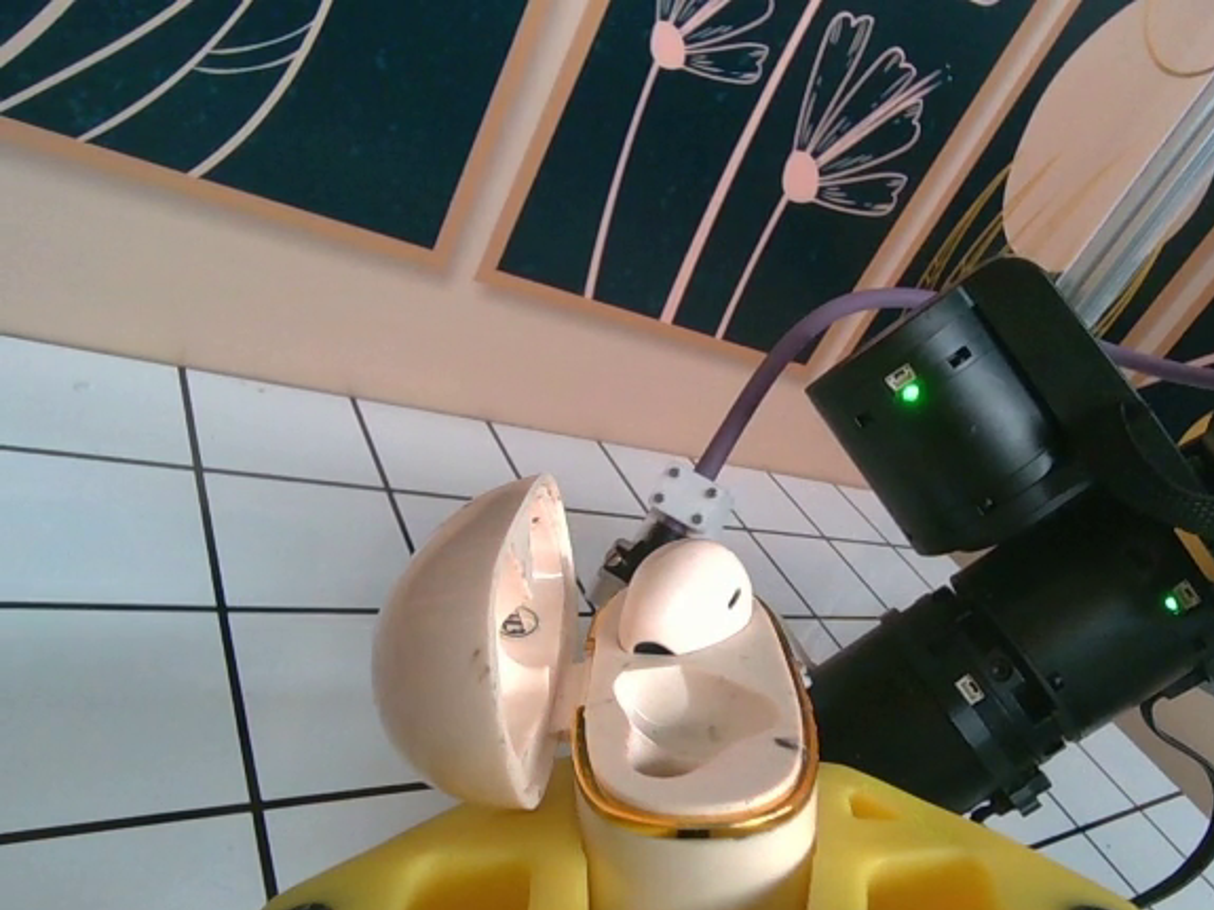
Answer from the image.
Query: Were the lid swapped with the seated earbud near (687, 602), would the lid move toward the left side of the frame?
(A) no (B) yes
Result: A
Query: With x increasing rightward in the image, would sorting the list [the lid, the seated earbud near (687, 602)] by ascending x leave it unchanged?
(A) no (B) yes
Result: B
